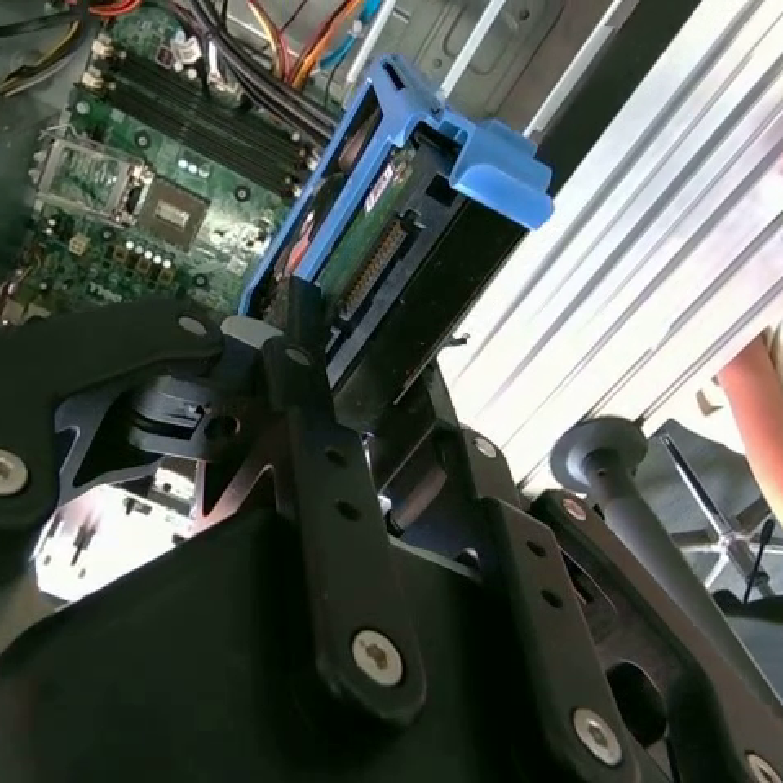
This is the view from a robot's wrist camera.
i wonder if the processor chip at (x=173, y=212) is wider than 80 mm No.
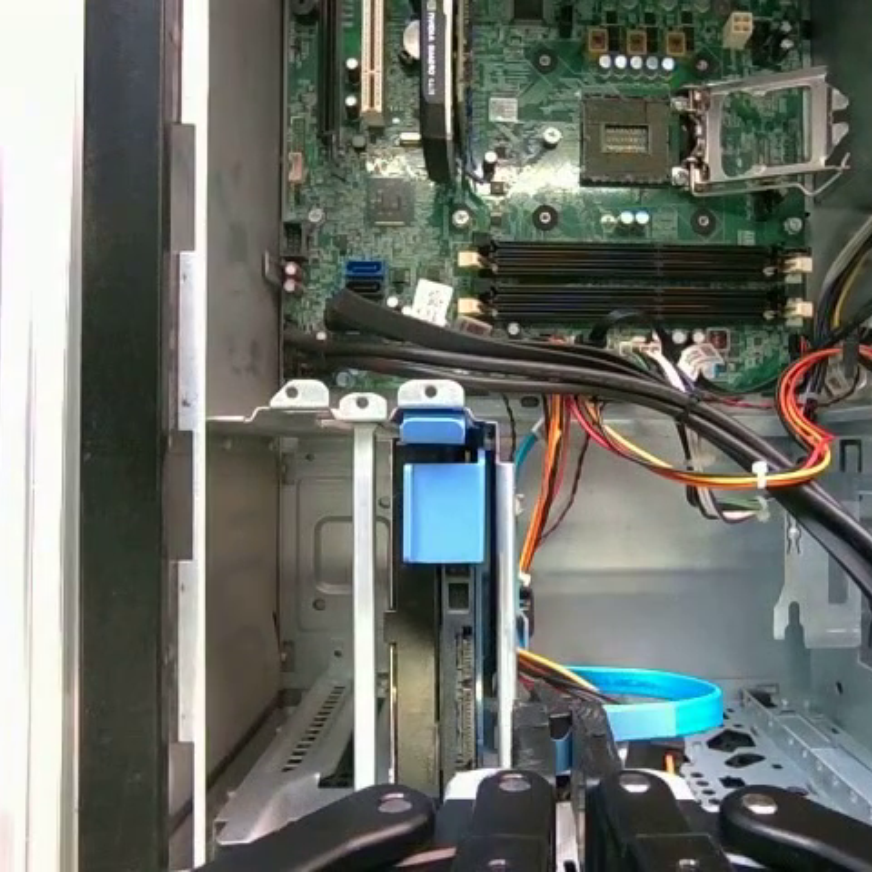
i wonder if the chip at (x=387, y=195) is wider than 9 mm Yes.
